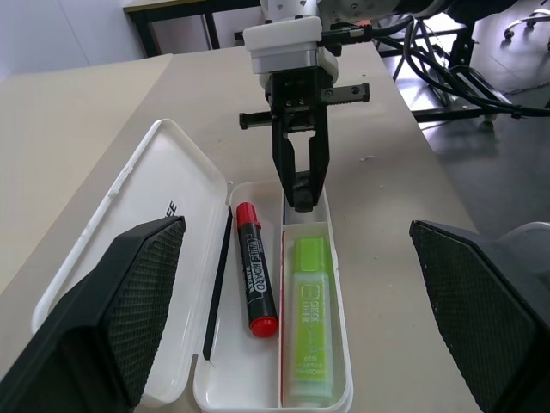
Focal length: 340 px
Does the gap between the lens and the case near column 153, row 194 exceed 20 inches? No
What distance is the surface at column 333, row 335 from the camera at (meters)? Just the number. 0.199
